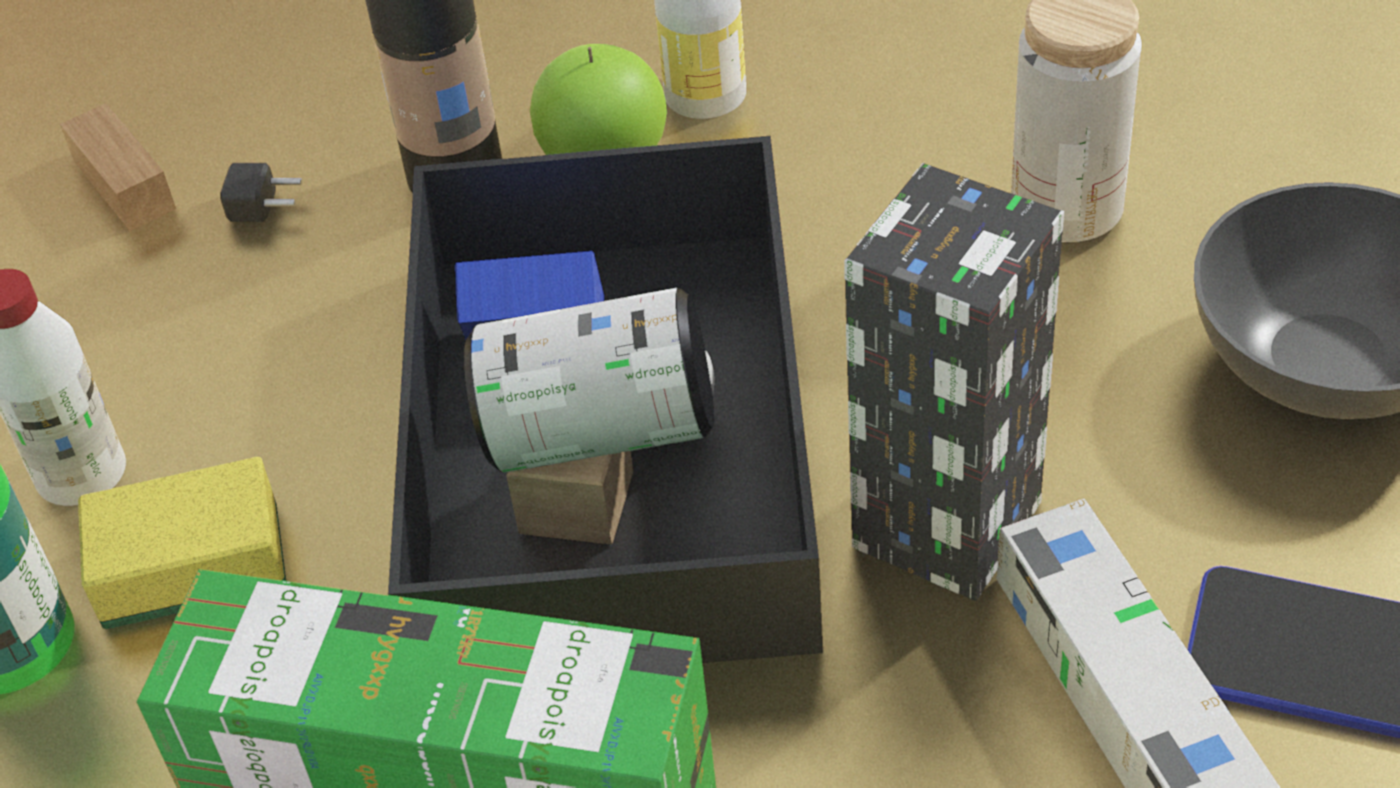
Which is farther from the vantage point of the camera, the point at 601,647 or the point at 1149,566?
the point at 1149,566

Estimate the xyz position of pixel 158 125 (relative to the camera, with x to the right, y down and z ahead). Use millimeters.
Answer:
(-344, -171, 1330)

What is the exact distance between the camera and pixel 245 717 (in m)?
0.82

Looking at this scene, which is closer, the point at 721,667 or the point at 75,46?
the point at 721,667

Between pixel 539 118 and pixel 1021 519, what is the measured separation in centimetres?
38.4

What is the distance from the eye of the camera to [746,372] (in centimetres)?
114.5

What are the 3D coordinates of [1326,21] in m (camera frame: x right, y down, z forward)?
(0.395, -0.235, 1.319)

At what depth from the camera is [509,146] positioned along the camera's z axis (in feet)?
4.24

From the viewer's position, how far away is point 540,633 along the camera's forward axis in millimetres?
837

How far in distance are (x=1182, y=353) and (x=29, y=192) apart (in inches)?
27.65

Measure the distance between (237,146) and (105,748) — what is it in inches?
17.45

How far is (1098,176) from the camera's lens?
115.8 centimetres

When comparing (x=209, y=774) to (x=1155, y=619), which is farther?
(x=1155, y=619)

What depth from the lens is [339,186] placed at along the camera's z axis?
127.8cm

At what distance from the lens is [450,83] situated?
3.913 feet

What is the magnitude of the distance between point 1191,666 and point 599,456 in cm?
30.4

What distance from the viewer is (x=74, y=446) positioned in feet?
3.57
